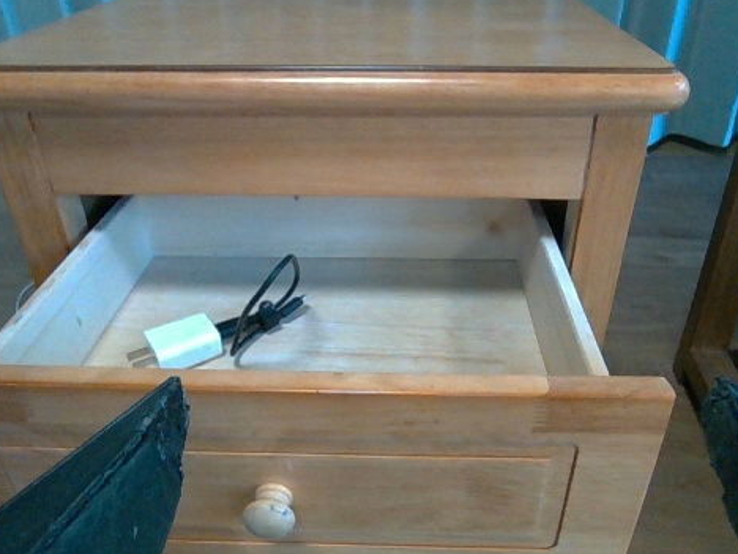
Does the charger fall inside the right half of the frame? No
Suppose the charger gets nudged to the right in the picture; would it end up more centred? Yes
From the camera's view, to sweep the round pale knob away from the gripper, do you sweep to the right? No
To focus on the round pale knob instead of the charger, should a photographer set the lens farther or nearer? Nearer
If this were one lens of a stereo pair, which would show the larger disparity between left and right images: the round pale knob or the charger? The round pale knob
